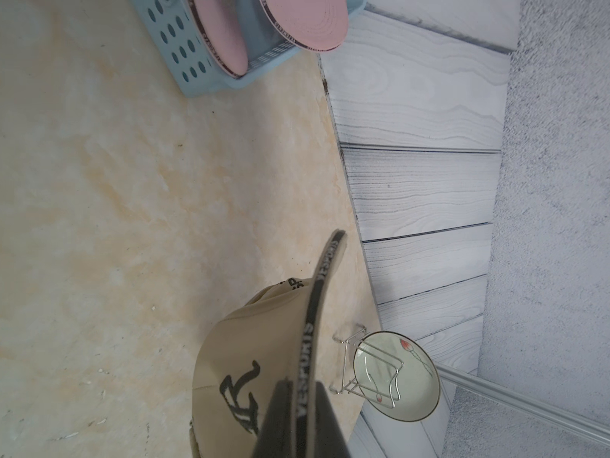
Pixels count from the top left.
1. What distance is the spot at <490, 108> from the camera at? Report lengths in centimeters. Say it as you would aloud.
thirty-eight centimetres
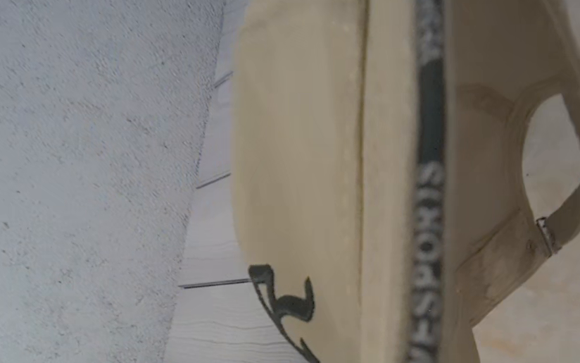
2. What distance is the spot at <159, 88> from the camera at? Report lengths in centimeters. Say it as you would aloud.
sixty-seven centimetres
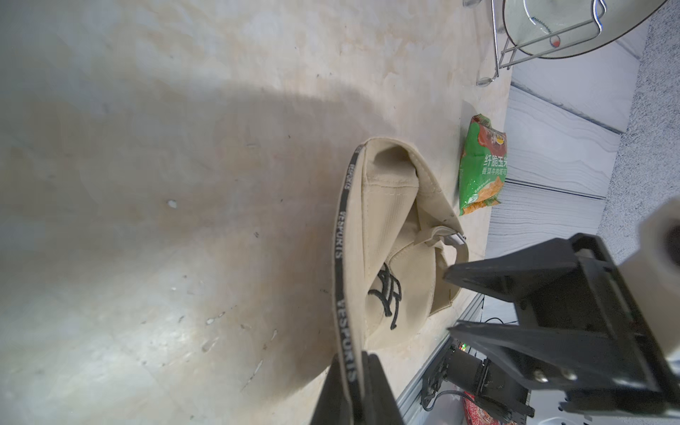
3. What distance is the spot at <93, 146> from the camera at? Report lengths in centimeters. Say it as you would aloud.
nine centimetres
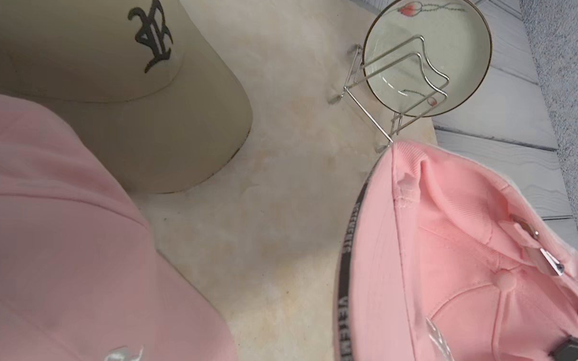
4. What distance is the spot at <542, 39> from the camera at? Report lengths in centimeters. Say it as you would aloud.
fifty-six centimetres
